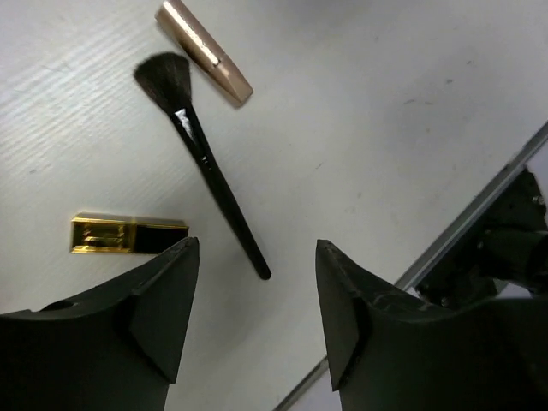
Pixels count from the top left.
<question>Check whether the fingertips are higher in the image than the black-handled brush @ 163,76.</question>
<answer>no</answer>
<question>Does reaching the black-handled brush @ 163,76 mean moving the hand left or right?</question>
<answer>left</answer>
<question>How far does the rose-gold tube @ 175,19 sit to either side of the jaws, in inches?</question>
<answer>left by 2.2 inches</answer>
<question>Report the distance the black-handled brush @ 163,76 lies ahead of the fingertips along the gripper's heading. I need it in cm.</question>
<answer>13.3 centimetres</answer>
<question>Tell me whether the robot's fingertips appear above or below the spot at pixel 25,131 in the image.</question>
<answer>below</answer>
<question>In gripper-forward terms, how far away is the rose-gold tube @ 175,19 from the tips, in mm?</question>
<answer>155 millimetres</answer>
